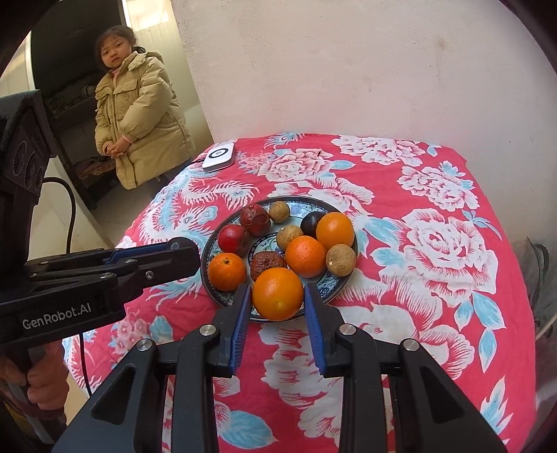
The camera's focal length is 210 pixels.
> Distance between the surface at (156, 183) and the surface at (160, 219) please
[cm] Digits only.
68.0
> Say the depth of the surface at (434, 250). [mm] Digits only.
171
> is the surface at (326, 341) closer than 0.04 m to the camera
no
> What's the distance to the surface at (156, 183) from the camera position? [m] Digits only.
0.835
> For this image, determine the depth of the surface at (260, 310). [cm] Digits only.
11.3
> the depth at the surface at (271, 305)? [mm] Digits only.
109
